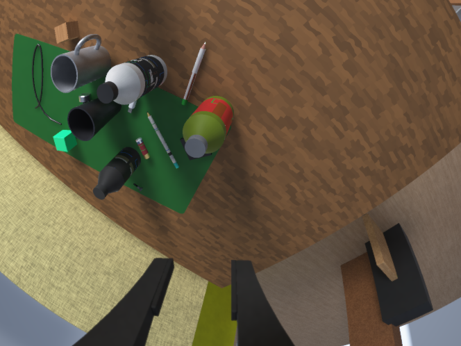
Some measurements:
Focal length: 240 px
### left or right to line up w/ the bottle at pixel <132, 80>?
left

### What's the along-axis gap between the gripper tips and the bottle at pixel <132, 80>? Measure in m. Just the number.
0.267

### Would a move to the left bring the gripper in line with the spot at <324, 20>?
Nope

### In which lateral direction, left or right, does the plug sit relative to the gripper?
left

